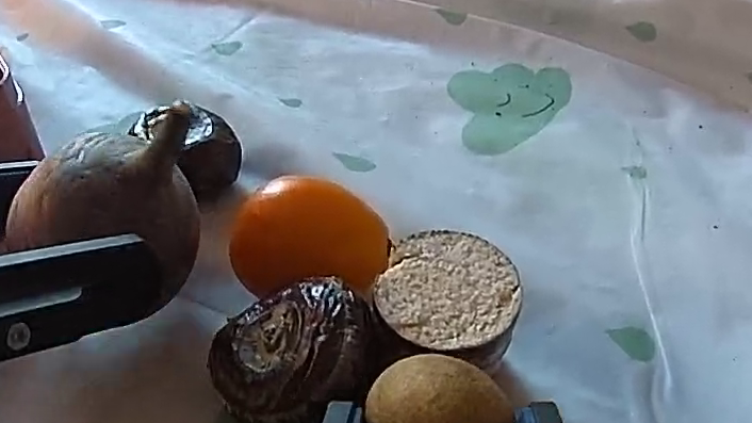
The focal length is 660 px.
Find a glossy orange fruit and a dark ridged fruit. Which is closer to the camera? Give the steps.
Glossy orange fruit: pixel (309, 236), depth ≈ 15.5 cm
Dark ridged fruit: pixel (288, 361), depth ≈ 12.9 cm
Comparison: 12.9 < 15.5
Closer: dark ridged fruit
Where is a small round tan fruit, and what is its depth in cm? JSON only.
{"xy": [442, 422], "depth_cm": 10.9}
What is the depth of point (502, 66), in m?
0.254
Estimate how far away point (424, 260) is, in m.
0.144
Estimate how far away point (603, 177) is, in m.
0.206
